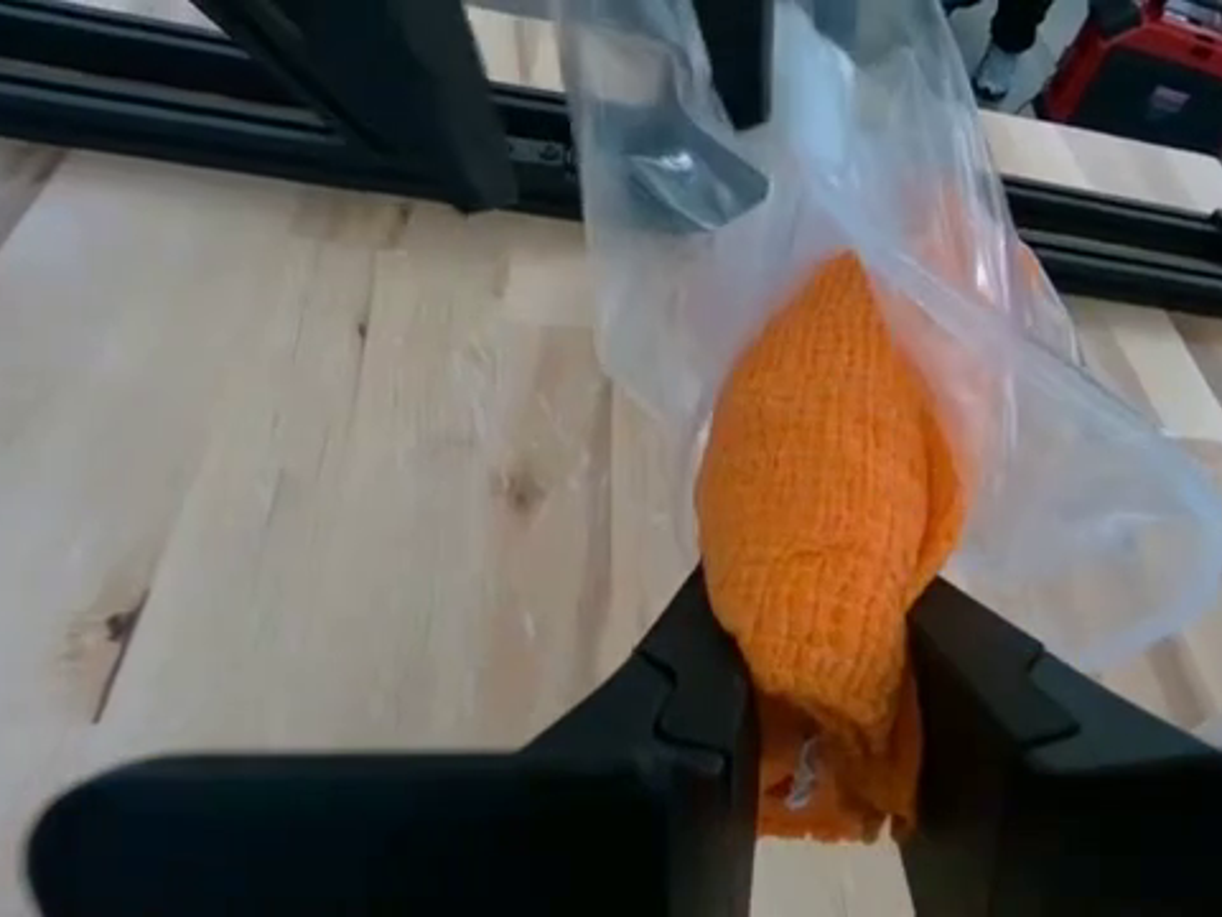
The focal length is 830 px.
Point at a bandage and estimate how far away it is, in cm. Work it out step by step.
Position in the image: (823, 510)
Endpoints: (701, 546), (953, 546)
Apparent size = 953 − 701 = 252 px
True size ≈ 2.7 cm
Distance = focal length × true size / apparent size = 830 × 2.7 / 252 = 8.9 cm
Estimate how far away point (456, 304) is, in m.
0.330
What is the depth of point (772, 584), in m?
0.081
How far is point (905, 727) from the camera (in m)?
0.084
